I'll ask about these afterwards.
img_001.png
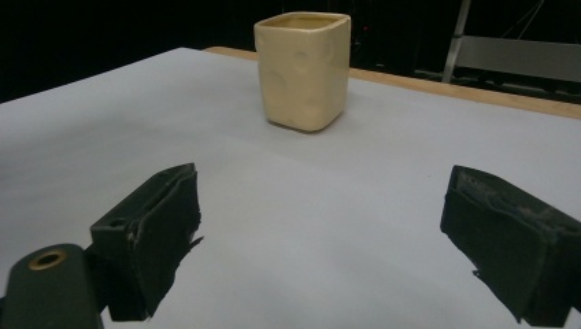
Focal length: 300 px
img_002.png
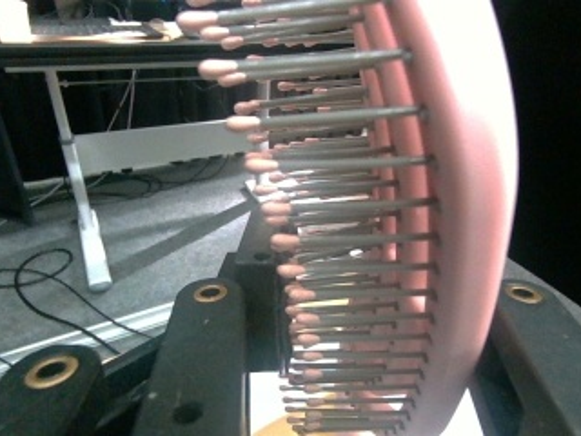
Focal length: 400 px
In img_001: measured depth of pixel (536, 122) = 0.329 m
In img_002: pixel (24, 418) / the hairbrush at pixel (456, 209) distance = 0.063 m
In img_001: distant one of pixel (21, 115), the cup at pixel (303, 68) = pixel (21, 115)
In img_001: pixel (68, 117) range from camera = 0.413 m
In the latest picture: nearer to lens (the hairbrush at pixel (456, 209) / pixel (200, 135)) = the hairbrush at pixel (456, 209)
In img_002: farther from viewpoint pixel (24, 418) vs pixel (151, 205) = pixel (151, 205)
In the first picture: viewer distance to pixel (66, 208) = 0.260 m
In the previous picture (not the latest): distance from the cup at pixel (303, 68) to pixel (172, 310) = 0.227 m
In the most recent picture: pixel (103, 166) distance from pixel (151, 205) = 0.328 m
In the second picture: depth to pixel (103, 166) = 1.510 m
